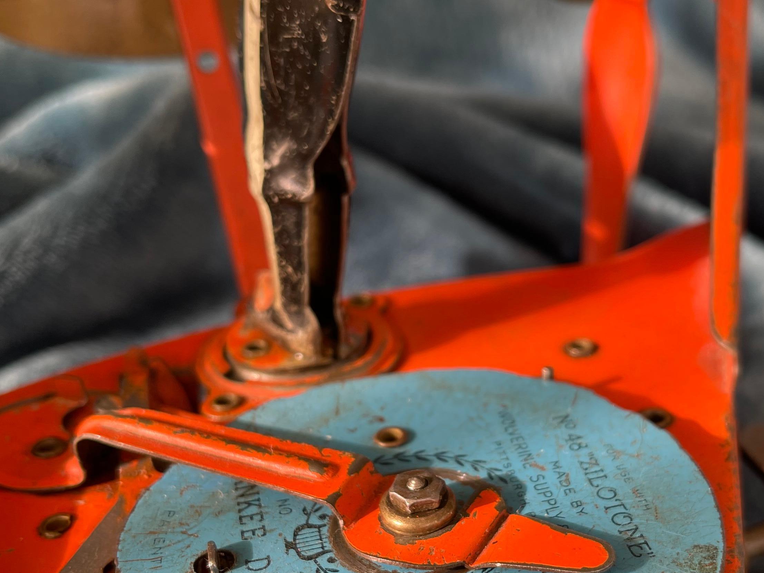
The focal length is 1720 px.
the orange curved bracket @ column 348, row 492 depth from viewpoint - 0.275 meters
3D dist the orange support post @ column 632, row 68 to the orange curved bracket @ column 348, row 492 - 0.155 meters
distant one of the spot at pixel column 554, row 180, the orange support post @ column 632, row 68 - the spot at pixel column 554, row 180
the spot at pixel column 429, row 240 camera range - 0.501 meters
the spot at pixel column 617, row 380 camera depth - 0.335 meters
